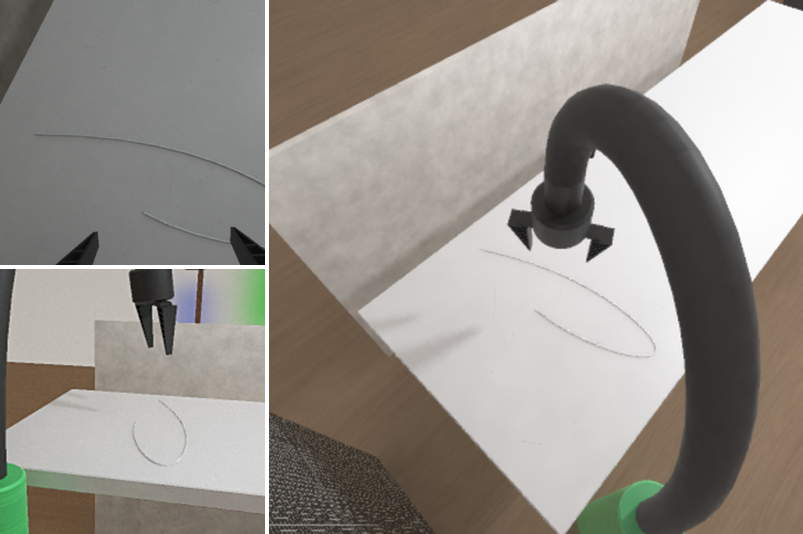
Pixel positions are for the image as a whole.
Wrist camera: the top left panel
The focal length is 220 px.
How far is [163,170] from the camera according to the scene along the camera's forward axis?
29.1 cm

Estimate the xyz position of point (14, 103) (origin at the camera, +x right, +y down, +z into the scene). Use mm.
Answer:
(-155, -39, 326)

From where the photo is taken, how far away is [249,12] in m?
0.280

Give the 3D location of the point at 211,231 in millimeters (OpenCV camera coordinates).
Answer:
(104, 130, 278)

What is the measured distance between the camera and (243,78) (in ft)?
0.912

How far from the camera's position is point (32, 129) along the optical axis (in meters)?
0.321

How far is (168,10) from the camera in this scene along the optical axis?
0.297 meters

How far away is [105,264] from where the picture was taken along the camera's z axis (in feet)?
0.980

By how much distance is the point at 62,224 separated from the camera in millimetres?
310

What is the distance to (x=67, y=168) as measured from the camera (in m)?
0.311

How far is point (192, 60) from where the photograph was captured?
0.290 m

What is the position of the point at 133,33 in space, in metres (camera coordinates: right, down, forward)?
(0.003, -0.130, 0.303)
